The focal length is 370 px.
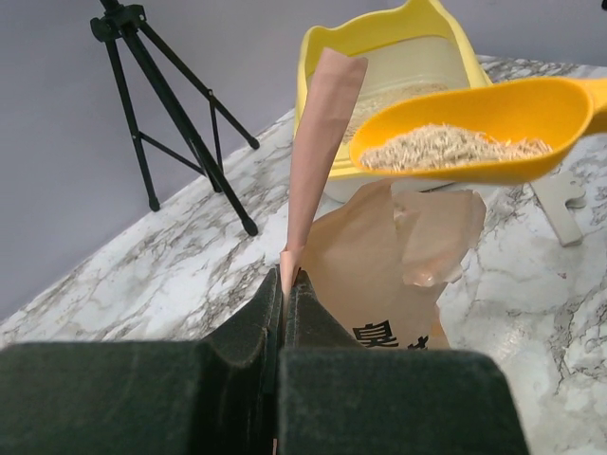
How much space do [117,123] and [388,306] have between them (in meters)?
0.589

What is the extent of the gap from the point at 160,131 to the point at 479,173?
57.6 centimetres

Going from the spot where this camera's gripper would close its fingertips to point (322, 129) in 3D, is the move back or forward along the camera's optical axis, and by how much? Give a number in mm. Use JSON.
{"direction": "back", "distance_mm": 30}

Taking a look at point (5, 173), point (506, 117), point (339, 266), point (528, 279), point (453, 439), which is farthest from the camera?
point (5, 173)

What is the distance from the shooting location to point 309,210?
124mm

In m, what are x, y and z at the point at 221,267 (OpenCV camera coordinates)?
(-0.122, 0.052, 0.537)

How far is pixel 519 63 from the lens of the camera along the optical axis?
668 millimetres

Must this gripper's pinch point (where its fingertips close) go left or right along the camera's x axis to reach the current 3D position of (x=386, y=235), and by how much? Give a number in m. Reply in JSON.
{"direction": "right", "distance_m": 0.044}

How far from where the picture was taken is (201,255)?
56.7 centimetres

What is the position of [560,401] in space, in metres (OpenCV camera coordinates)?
(0.214, 0.142, 0.309)

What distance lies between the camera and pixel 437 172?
0.185 meters

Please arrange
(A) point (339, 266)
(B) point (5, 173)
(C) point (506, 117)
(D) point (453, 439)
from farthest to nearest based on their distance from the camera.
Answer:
(B) point (5, 173)
(C) point (506, 117)
(A) point (339, 266)
(D) point (453, 439)

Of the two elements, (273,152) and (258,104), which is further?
(258,104)

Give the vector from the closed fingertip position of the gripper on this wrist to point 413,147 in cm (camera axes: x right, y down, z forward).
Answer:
(6.6, -6.6, 5.6)

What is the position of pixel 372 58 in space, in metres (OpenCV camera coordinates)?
(0.126, -0.330, 0.702)

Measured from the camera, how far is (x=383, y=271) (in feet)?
0.579

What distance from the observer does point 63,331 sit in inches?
21.48

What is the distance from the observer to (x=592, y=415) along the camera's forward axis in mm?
297

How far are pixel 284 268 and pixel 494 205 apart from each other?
1.385ft

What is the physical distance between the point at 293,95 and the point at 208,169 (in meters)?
0.356

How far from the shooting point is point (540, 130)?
0.647ft

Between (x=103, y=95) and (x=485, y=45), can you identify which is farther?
(x=485, y=45)

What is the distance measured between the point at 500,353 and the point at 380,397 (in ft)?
1.237

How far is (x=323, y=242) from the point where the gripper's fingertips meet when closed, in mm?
24

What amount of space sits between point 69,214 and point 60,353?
2.265 feet

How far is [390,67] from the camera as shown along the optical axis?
0.708 metres

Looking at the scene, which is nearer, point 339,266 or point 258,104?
point 339,266
